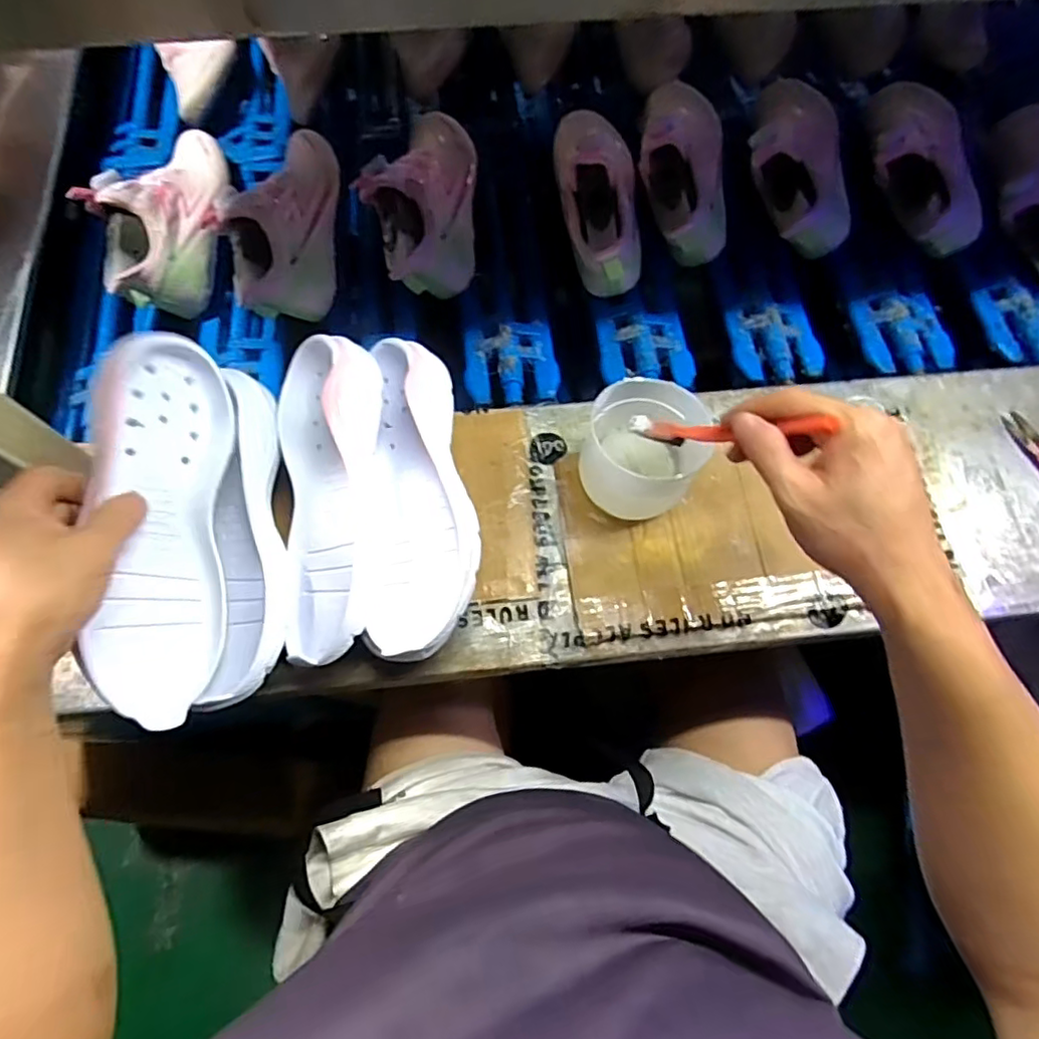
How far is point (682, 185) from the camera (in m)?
0.629
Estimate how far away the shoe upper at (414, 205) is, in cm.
65.5
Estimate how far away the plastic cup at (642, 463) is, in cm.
49.2
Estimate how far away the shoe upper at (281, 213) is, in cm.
64.2
